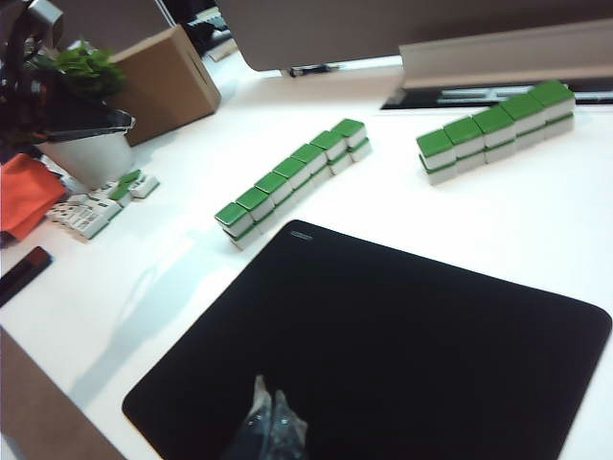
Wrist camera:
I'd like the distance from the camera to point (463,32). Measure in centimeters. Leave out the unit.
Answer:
65
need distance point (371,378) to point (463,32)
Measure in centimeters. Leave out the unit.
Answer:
54
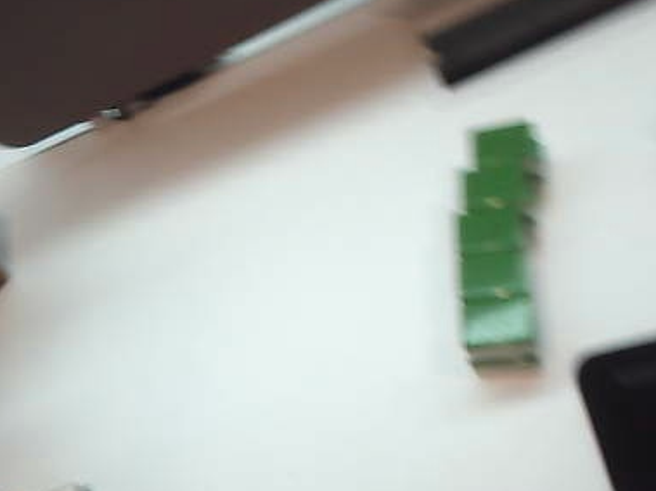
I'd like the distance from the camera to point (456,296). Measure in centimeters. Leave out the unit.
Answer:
56
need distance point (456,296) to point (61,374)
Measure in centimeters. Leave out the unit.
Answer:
33
